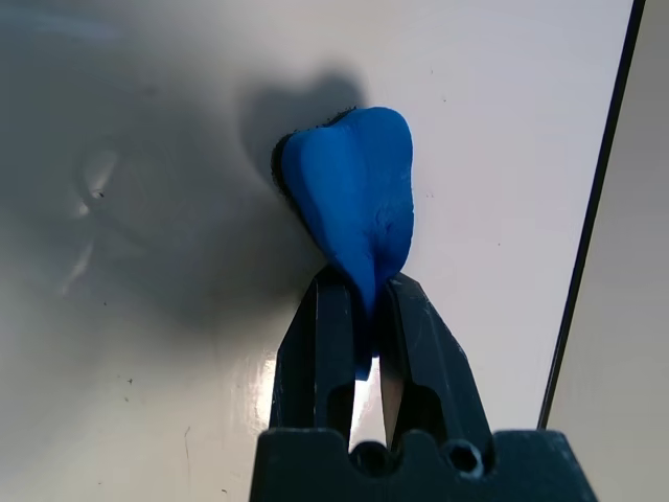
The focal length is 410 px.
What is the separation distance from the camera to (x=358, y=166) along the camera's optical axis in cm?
10.5

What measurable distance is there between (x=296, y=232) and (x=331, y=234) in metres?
0.03

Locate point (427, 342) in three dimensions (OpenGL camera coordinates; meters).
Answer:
(0.021, -0.020, -0.089)

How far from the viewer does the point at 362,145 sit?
0.344 feet

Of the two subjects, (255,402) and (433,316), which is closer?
(433,316)

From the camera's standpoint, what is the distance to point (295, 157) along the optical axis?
0.331 ft

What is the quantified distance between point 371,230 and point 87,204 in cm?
7.3

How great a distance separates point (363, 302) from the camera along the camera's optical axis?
110mm

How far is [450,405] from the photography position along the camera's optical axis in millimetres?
75

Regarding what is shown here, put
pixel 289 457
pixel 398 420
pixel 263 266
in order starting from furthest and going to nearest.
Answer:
1. pixel 263 266
2. pixel 398 420
3. pixel 289 457

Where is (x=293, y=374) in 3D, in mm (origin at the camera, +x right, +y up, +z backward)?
(-7, -25, -81)

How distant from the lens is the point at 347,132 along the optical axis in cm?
10.3

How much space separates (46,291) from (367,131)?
9.2 centimetres

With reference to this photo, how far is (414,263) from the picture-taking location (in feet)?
0.47

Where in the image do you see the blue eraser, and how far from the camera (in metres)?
(353,203), 0.106 metres

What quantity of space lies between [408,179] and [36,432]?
0.406 ft

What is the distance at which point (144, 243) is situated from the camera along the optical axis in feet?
0.36
